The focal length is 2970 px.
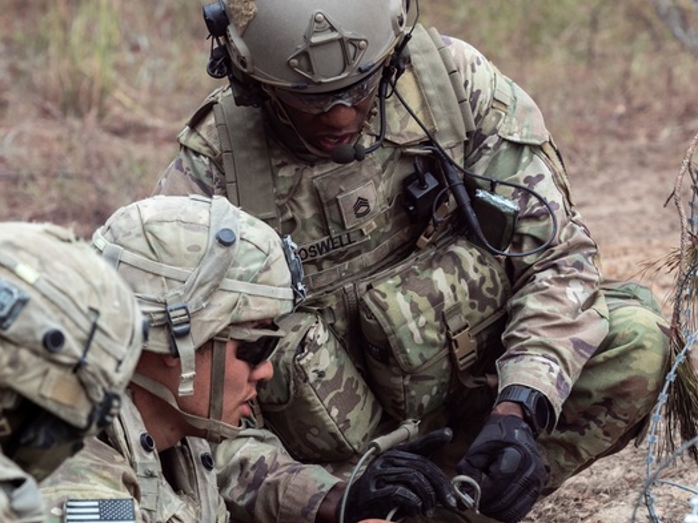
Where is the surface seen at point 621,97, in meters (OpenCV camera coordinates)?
(1.64, -0.99, 17.97)

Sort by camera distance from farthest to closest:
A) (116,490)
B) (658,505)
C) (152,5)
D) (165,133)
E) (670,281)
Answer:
(152,5) > (165,133) > (670,281) > (658,505) > (116,490)

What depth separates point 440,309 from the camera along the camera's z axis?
27.6ft

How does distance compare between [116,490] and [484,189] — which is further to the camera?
[484,189]

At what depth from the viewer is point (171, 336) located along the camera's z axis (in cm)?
654

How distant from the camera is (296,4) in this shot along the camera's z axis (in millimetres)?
7719

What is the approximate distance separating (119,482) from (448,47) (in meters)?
2.62

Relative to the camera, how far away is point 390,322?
27.3 feet

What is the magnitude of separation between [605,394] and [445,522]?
22.7 inches

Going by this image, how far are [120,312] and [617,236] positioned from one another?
905cm

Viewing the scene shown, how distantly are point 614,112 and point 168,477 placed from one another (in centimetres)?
1077

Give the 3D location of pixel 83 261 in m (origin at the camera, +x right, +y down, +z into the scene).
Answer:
(-0.47, 0.00, 5.19)

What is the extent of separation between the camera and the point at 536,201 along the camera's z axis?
27.7 feet

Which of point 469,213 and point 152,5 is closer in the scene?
point 469,213

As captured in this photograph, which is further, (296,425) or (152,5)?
(152,5)

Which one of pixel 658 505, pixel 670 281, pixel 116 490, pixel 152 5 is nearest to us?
pixel 116 490

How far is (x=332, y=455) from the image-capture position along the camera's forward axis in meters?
8.76

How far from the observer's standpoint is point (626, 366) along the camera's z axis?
8.28 metres

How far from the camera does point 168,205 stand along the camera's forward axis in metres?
6.80

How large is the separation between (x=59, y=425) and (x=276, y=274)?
5.20 ft

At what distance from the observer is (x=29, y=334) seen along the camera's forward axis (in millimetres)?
4951

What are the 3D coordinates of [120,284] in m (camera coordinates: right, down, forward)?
(-0.41, 0.04, 5.32)

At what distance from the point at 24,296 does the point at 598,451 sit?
3.84 meters
